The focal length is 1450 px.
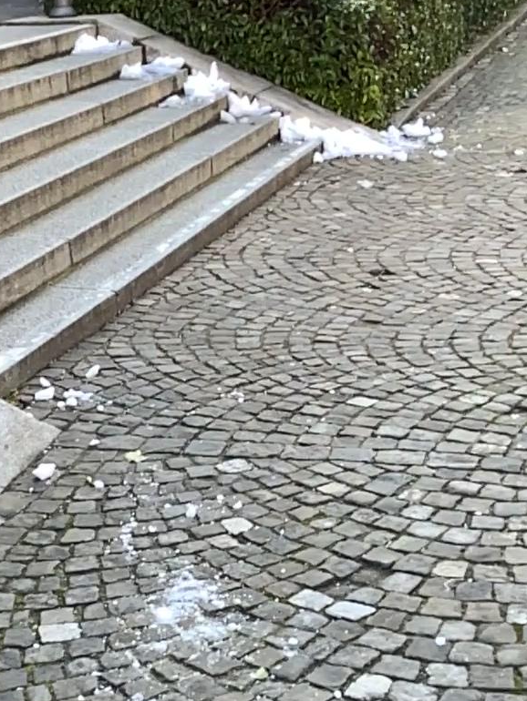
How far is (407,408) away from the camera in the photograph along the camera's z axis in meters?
4.94

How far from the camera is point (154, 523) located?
408 cm

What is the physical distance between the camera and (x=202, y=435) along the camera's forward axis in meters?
4.76

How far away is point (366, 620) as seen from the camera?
347cm

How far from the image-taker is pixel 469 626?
3.42 m

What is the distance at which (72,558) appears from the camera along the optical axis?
3.86 m
